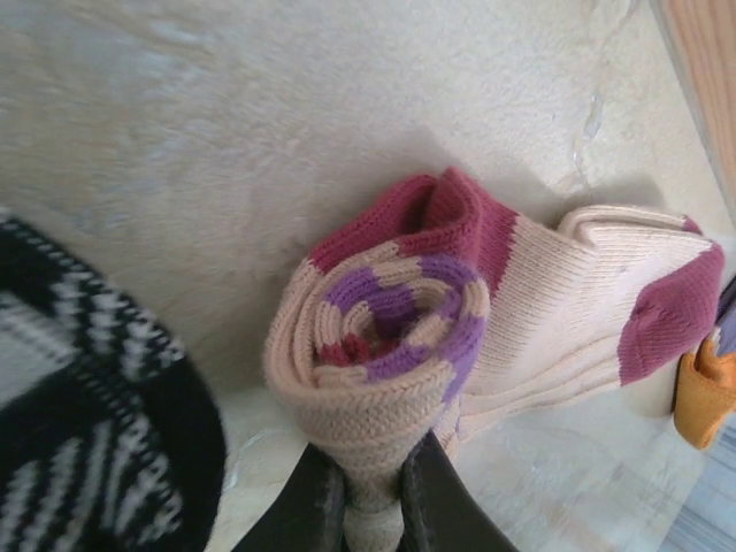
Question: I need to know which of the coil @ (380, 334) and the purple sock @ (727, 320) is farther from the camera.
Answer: The purple sock.

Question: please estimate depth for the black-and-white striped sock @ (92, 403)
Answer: 6.5 cm.

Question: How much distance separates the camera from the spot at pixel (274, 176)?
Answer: 8.8 cm.

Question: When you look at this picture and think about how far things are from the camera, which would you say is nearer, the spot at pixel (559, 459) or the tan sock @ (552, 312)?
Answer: The tan sock @ (552, 312).

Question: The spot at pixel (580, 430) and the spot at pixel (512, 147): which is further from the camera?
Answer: The spot at pixel (580, 430).

